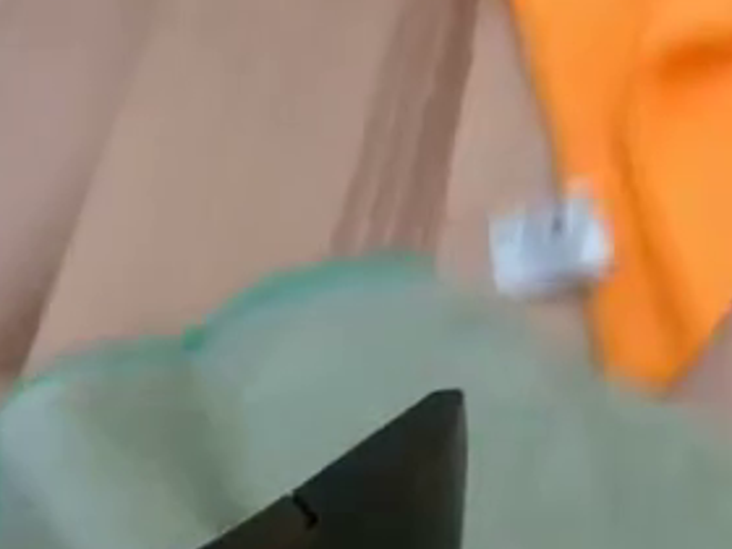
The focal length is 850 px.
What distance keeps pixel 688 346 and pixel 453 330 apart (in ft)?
0.183

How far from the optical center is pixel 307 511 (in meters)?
0.073

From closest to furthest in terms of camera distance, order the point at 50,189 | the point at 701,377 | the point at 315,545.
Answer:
the point at 315,545 → the point at 701,377 → the point at 50,189

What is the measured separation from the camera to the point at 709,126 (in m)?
0.207

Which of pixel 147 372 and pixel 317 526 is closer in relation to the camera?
pixel 317 526

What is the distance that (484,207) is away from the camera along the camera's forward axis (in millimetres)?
215

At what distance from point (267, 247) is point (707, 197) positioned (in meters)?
0.111

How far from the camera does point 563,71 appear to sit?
0.225 meters

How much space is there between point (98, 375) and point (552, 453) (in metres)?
0.106

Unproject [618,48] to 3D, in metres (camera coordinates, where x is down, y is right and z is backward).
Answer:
(-0.063, 0.069, -0.225)

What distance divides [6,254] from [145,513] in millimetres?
85

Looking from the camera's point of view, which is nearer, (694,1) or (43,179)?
(694,1)

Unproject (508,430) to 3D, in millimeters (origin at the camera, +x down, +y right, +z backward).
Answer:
(35, 32, -189)

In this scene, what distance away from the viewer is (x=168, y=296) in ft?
0.729

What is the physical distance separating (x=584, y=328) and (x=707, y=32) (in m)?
0.088

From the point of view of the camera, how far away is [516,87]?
22.8 cm

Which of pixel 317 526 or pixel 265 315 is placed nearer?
pixel 317 526

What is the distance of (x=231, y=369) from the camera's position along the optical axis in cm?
21.0

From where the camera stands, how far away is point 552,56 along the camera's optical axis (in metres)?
0.228

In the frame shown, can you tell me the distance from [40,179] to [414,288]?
0.347ft

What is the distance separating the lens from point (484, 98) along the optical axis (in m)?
0.229

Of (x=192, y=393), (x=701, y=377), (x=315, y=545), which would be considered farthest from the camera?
(x=192, y=393)

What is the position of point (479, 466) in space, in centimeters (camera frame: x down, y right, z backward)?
(4.3, 2.6, -18.7)
